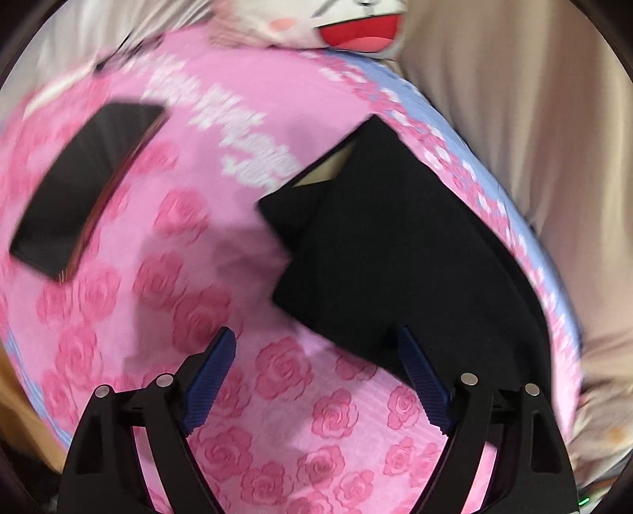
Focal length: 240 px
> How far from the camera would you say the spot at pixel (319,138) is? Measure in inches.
Around 7.8 inches.
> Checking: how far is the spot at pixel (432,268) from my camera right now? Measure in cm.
Around 17.2 centimetres.
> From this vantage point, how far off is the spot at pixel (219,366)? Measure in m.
Around 0.090 metres.
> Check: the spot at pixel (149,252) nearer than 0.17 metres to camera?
Yep.
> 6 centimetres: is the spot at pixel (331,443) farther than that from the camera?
Yep.
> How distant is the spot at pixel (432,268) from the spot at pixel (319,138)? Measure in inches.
Around 5.7 inches.
